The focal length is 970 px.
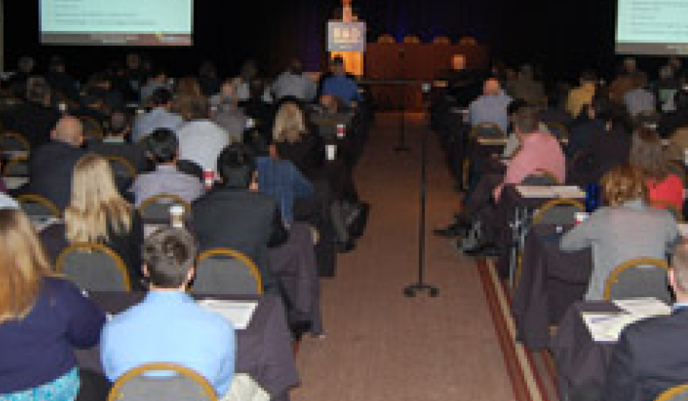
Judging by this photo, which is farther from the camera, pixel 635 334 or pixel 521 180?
pixel 521 180

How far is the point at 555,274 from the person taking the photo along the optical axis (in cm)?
565

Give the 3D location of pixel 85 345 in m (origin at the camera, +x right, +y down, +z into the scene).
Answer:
(-0.97, 0.54, 3.75)

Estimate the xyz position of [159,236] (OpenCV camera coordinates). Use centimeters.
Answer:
(-67, 13, 361)

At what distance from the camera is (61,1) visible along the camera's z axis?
19.0 meters

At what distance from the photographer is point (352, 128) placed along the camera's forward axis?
12026 millimetres

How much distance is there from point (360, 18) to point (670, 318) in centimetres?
1666

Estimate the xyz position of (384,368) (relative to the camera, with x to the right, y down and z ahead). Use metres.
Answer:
(0.25, 1.02, 5.94)

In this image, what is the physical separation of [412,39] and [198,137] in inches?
447

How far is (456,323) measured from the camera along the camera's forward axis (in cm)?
680

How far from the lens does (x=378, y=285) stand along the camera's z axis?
25.2 ft

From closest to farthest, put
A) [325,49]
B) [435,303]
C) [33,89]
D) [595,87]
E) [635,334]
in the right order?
[635,334] < [435,303] < [33,89] < [595,87] < [325,49]

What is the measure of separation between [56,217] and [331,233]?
2378 mm

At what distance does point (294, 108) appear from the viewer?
26.5 ft

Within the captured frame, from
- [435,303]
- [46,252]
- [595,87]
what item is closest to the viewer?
[46,252]

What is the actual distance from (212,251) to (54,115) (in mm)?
6075

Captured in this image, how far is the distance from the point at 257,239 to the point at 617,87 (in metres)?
8.82

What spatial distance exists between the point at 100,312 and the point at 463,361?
9.47 ft

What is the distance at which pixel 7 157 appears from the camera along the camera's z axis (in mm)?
8517

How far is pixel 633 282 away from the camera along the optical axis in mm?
4741

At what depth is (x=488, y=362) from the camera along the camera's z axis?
605cm

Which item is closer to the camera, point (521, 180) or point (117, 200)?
point (117, 200)

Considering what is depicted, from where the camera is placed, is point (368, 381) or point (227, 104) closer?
point (368, 381)
